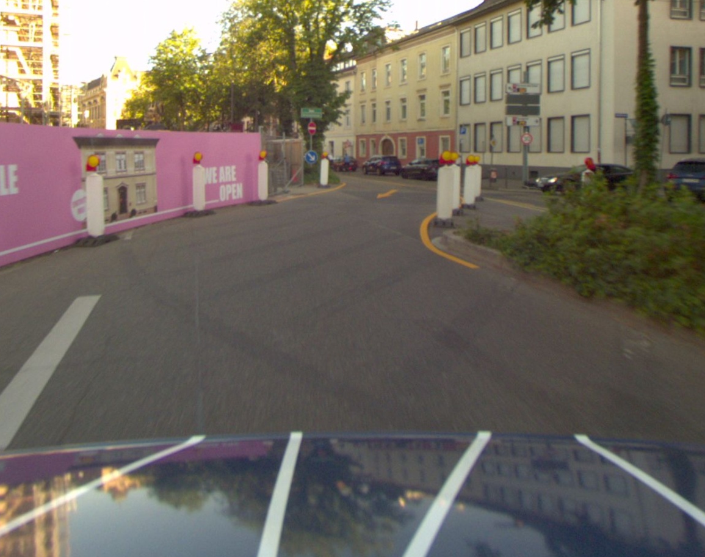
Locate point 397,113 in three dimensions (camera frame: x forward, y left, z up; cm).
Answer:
(4850, -390, 1477)

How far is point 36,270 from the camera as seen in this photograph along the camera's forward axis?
25.6 feet

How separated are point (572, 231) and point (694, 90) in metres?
27.2

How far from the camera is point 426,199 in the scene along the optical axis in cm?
1994

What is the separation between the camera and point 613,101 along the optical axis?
1102 inches

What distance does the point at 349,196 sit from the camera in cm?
1964

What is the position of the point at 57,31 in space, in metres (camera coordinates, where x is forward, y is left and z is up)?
(34.82, 20.96, 17.12)

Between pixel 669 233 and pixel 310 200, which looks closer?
pixel 669 233

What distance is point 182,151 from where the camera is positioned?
12.4m

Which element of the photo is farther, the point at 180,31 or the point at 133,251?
the point at 180,31

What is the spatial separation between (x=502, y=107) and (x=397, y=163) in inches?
372

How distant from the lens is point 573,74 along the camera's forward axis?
30.1 metres

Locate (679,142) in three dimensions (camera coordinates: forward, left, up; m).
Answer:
(29.64, -16.68, 7.15)

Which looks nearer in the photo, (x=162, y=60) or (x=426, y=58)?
(x=162, y=60)

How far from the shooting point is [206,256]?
28.5ft

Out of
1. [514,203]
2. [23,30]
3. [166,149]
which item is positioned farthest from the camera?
[23,30]

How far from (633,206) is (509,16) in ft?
103

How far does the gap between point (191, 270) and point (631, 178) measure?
6190 millimetres

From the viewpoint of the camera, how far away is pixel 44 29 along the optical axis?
1342 inches

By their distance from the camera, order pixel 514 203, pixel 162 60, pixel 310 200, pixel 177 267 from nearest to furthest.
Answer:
pixel 177 267, pixel 310 200, pixel 514 203, pixel 162 60

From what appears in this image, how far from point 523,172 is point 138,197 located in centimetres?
2861

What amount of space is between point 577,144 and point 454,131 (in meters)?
12.0

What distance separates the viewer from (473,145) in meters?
39.2
